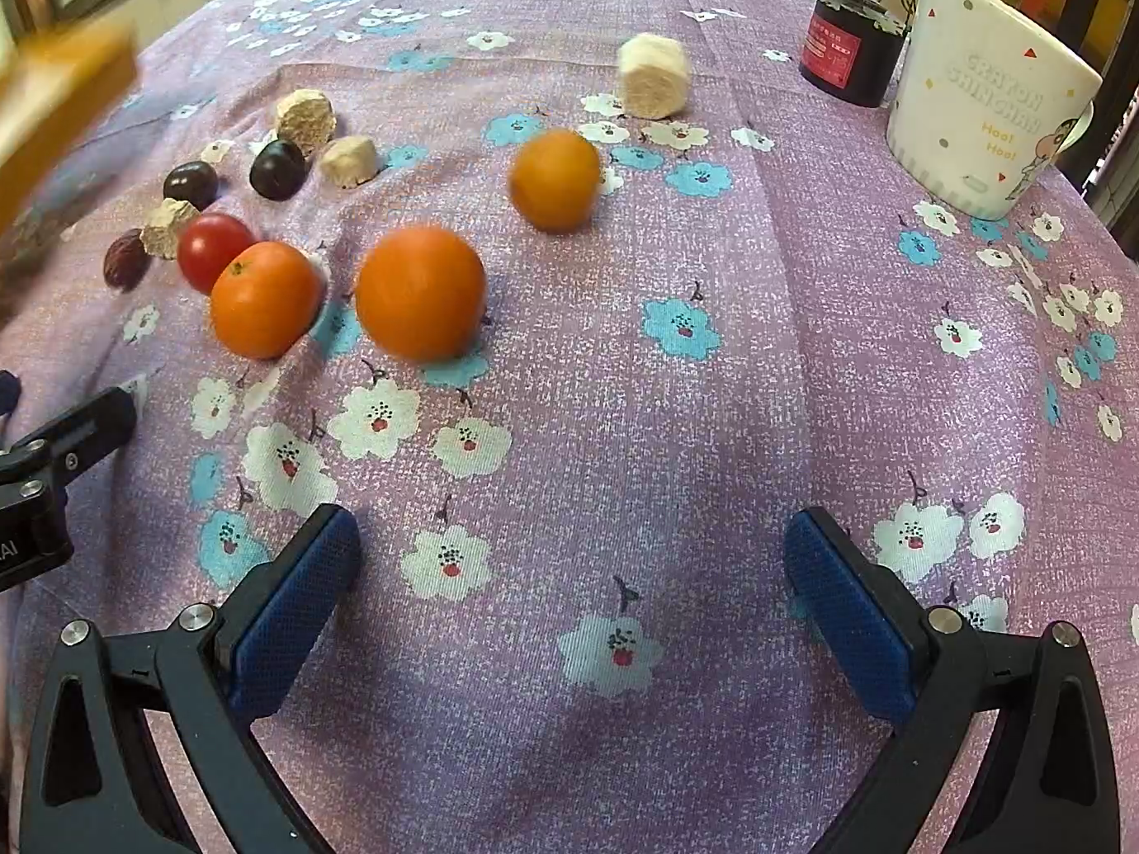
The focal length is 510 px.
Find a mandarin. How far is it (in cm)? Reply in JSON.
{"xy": [418, 291], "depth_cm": 11.2}
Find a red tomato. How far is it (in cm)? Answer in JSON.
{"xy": [212, 238], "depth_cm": 13.4}
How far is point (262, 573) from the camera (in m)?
0.075
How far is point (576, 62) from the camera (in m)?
0.235
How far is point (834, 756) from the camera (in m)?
0.077
